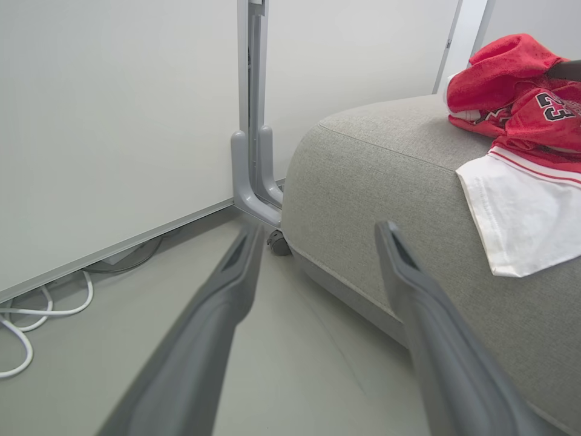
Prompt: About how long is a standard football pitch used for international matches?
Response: About 105 metres

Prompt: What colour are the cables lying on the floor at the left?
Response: White

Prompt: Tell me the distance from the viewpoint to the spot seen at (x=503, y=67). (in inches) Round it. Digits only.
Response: 11

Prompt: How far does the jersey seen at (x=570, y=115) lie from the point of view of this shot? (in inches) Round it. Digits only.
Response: 10

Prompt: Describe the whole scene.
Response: Two grey gripper fingers reach forward over a smooth floor towards a rounded, upholstered seat with clothing draped on it. Pale panels on a wheeled frame stand behind, and some loose cables lie on the floor to the left.

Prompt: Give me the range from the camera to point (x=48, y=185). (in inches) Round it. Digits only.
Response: 18

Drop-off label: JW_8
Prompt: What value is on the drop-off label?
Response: JW_8

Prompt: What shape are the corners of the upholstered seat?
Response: Softly rounded

